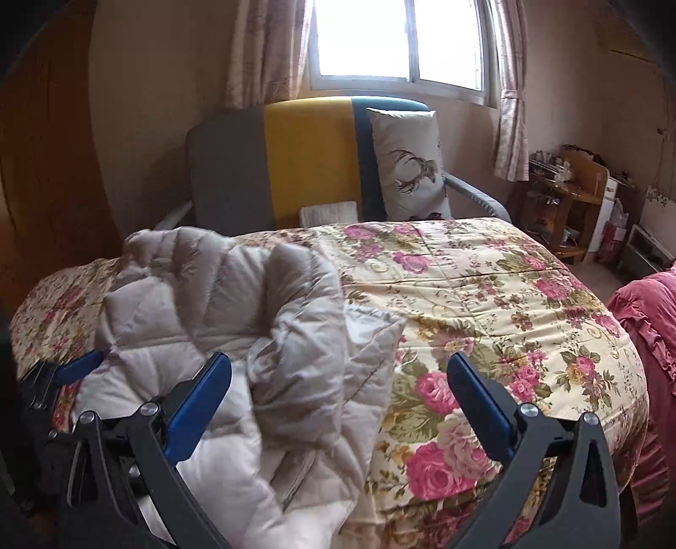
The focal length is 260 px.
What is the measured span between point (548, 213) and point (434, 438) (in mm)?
1873

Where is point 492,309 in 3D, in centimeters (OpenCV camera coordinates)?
(22.2, 3.7, 32.8)

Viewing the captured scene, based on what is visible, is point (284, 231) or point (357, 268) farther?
point (284, 231)

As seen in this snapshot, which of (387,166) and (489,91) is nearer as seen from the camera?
(387,166)

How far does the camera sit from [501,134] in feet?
3.944

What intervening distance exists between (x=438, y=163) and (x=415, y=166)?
13.4 cm

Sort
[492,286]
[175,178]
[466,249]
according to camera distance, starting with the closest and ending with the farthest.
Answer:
1. [492,286]
2. [466,249]
3. [175,178]

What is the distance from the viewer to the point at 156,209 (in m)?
1.220

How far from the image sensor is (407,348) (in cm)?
28.8

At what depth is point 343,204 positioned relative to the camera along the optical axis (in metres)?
1.056

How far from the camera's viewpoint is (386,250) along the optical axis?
46.2 centimetres

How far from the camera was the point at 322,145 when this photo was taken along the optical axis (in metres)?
1.006

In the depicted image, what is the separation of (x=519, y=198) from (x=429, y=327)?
1.873 m

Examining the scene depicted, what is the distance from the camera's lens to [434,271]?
402 millimetres

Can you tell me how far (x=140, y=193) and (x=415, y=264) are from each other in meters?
1.582

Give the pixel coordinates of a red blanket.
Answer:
[646,338]

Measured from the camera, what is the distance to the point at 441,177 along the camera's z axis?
3.308ft

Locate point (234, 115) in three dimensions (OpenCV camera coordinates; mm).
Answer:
(-469, -761, 930)
